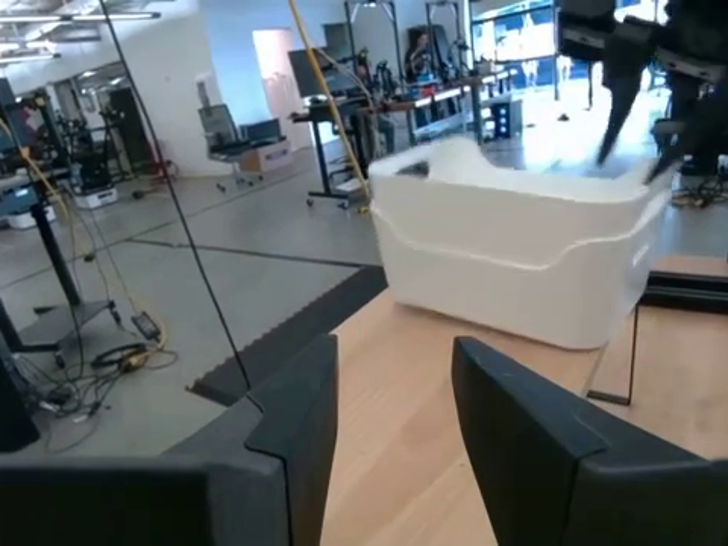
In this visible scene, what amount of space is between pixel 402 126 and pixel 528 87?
4.467ft

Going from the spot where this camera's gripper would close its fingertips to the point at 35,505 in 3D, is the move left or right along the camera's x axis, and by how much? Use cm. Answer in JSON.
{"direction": "left", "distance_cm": 3.0}

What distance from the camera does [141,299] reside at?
10.764ft

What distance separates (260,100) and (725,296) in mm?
5795

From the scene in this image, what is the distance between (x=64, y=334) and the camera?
266.1 cm

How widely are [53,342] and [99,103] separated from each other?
355.4 cm

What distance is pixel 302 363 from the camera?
0.298ft

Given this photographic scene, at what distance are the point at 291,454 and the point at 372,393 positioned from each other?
0.858ft

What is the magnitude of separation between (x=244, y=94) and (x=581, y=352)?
233.05 inches

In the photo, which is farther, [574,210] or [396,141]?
[396,141]

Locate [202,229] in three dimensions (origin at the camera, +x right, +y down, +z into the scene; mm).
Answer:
(-1541, -412, 4628)

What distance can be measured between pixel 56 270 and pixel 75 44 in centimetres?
330.7

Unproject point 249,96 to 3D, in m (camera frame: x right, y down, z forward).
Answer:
(-1.335, -2.054, 5.672)

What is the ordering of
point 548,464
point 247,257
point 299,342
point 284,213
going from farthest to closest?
point 284,213 > point 247,257 > point 299,342 > point 548,464

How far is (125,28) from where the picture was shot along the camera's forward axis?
17.718 ft

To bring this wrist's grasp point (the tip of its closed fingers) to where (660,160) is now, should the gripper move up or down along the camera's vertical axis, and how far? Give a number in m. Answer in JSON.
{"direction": "up", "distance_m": 0.094}

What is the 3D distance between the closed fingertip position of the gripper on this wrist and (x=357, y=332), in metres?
0.29

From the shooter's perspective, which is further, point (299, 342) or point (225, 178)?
point (225, 178)

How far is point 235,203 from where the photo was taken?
16.822 feet

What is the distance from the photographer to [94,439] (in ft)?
6.43

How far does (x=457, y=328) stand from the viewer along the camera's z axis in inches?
15.00

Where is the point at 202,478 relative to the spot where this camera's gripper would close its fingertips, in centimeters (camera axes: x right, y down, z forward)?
(-1.9, -0.4, -7.3)

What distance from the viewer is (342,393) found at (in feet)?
1.06

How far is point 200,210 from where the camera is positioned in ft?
16.91

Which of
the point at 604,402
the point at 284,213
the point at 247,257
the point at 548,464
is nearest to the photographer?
the point at 548,464

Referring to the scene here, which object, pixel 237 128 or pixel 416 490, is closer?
pixel 416 490

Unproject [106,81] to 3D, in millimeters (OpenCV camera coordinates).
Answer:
(-2734, -2040, 5110)
